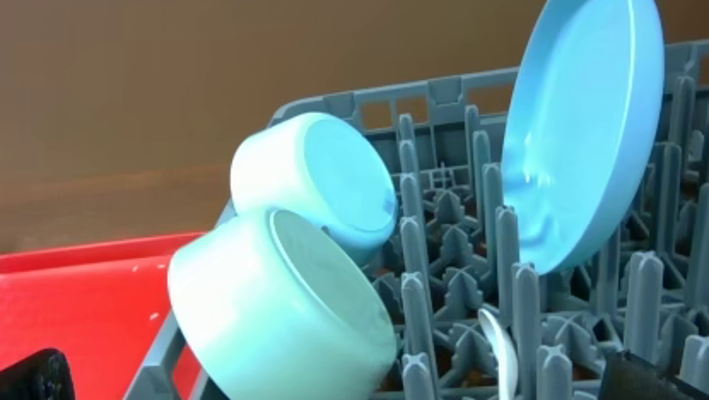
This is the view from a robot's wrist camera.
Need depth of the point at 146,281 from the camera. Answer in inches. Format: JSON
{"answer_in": 18.4}

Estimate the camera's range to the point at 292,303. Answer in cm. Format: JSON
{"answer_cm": 22.2}

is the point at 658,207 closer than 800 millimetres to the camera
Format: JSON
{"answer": true}

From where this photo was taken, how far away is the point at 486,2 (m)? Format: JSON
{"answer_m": 0.552}

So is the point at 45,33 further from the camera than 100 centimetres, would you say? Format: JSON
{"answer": false}

